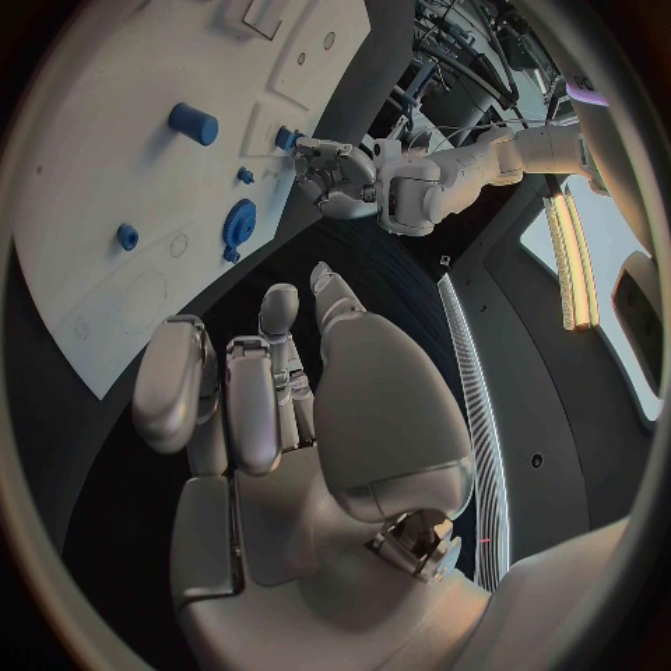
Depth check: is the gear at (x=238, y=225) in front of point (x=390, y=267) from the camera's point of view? Yep.
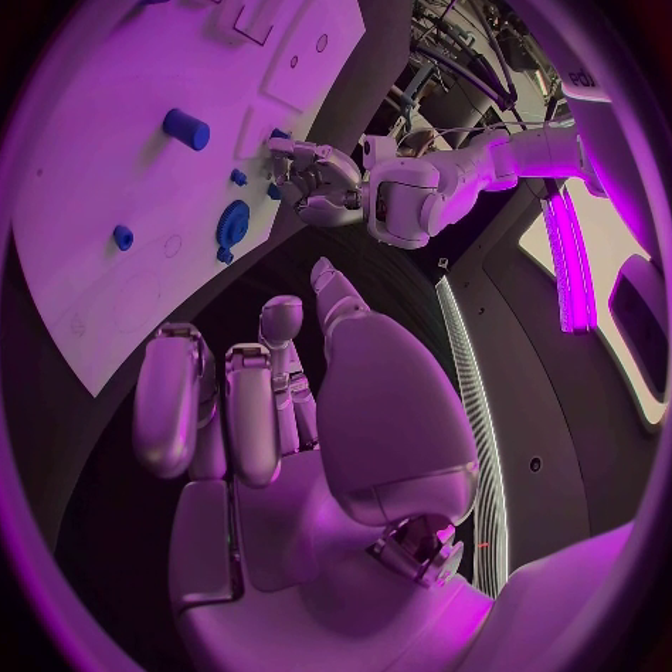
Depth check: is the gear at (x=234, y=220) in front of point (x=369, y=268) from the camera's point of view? Yep.
